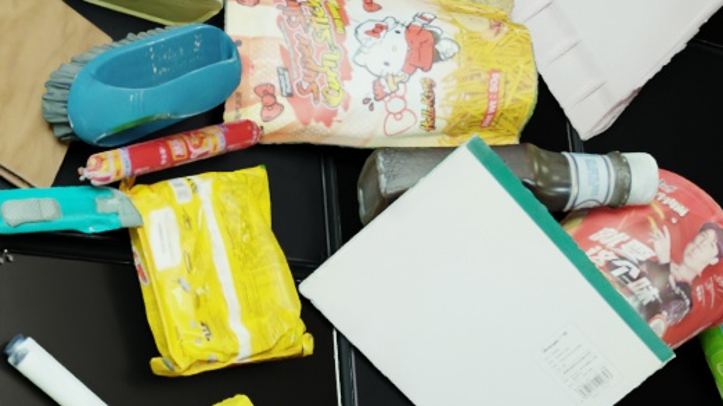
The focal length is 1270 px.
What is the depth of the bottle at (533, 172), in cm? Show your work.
Opposite edges: (357, 187), (659, 172)
True size: about 20.2 cm
Size in the image = sqrt((659 - 357)^2 + (187 - 172)^2) = 302 px
Distance = focal length * true size / size in the image = 1270 * 20.2 / 302 = 84.9 cm
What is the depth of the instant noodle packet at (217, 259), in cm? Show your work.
Opposite edges: (202, 172), (234, 365)
True size: about 11.8 cm
Size in the image = sqrt((234 - 202)^2 + (365 - 172)^2) = 196 px
Distance = focal length * true size / size in the image = 1270 * 11.8 / 196 = 76.5 cm
